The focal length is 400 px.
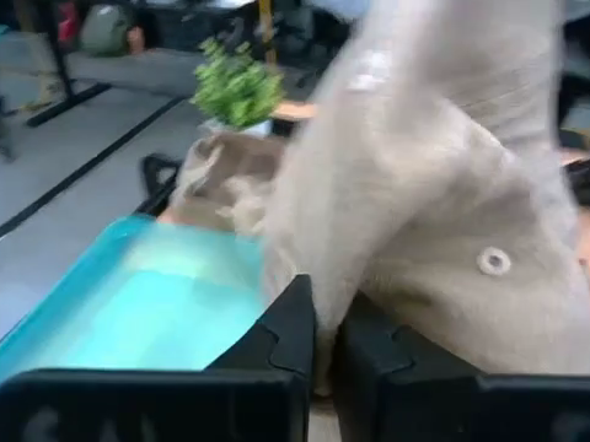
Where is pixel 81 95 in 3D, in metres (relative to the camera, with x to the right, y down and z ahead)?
(-1.675, -0.988, 3.041)

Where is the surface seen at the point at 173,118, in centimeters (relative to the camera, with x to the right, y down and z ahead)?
(-86.3, -72.8, 279.4)

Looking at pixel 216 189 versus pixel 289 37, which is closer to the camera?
pixel 216 189

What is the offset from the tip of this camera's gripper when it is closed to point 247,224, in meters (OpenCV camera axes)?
(-0.057, -0.017, 0.317)

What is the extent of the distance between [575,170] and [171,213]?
22.19 inches

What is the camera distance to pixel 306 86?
3.207 m

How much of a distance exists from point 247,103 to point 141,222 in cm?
24.5

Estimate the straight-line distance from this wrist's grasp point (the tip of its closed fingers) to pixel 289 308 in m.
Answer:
0.028

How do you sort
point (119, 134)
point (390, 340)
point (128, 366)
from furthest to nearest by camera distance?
point (119, 134) → point (128, 366) → point (390, 340)

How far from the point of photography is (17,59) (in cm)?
324.5

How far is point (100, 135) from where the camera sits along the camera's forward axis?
2559mm

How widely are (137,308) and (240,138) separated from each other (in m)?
0.261

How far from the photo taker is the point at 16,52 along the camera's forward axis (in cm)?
336.9

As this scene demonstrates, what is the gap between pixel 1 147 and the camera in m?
2.305

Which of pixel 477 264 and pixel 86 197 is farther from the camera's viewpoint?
pixel 86 197

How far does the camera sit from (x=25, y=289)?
5.007ft

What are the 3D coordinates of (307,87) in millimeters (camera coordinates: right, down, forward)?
(97, -1063, 3192)

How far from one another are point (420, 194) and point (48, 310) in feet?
1.189

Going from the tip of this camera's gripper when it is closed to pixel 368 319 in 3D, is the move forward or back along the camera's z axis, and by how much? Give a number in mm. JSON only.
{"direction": "back", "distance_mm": 33}

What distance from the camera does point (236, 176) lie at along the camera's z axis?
545 mm

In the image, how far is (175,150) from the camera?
2.451 metres

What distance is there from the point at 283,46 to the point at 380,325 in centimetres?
363.7

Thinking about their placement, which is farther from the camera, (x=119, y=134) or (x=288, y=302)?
(x=119, y=134)

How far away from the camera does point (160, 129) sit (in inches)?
104.47

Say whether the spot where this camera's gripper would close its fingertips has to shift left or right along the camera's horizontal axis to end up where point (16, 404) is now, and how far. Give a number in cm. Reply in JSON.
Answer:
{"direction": "left", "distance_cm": 3.0}

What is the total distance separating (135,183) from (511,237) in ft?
7.364

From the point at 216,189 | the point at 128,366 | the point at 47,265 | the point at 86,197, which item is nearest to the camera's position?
the point at 128,366
